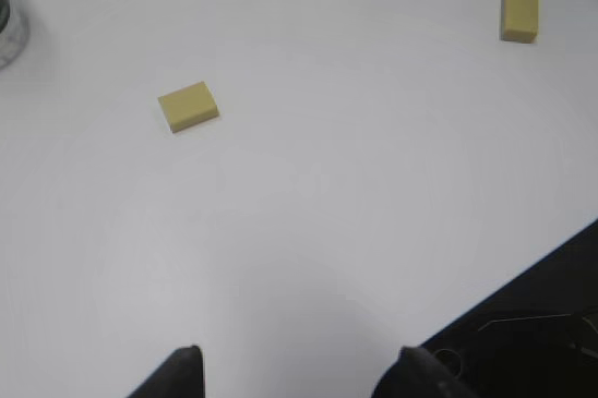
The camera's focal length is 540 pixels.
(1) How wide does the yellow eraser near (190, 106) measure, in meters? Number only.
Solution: 0.032
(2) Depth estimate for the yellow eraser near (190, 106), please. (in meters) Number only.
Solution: 0.336
